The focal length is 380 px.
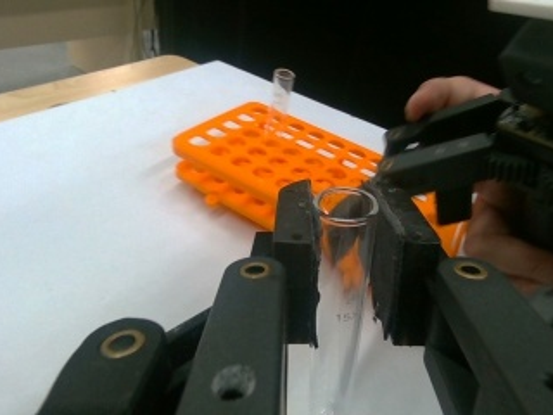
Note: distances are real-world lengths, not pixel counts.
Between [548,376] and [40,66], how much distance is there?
8.144 feet

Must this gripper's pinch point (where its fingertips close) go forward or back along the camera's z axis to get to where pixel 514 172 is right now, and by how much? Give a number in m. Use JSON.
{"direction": "forward", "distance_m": 0.043}

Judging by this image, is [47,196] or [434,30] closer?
[47,196]

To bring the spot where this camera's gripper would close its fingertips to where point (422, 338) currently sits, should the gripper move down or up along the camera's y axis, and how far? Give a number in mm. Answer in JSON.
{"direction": "down", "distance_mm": 28}

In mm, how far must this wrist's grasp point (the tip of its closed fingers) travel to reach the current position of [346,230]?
24

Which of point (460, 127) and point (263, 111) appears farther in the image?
point (263, 111)

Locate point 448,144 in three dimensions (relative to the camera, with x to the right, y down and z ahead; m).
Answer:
(0.080, -0.029, 0.168)

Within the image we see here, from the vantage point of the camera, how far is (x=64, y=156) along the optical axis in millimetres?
364

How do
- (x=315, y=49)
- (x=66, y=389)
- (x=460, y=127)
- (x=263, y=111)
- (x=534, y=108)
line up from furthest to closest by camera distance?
1. (x=315, y=49)
2. (x=263, y=111)
3. (x=460, y=127)
4. (x=534, y=108)
5. (x=66, y=389)

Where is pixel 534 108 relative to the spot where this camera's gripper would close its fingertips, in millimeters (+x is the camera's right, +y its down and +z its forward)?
(94, -45, 43)

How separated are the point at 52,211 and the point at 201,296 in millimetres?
144

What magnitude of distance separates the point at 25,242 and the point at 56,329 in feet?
0.27

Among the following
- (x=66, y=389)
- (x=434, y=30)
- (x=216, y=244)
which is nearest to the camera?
(x=66, y=389)

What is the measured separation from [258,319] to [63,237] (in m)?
0.27

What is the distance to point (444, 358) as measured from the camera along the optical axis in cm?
7.4

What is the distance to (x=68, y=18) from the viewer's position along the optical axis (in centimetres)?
152.2

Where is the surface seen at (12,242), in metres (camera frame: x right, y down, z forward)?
(-0.187, 0.025, 0.277)

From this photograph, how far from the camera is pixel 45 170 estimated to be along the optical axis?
34.4cm

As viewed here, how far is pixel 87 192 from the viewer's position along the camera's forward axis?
33.0 cm

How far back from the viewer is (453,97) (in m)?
0.19

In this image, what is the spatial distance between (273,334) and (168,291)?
221mm

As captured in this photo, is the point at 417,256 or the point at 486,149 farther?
the point at 486,149

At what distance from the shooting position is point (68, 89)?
0.51m

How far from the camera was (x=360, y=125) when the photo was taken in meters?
0.49

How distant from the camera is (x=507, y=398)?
0.05m

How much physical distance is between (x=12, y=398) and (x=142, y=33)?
1825 mm

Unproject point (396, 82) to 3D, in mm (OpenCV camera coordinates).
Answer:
(344, -358, 1049)
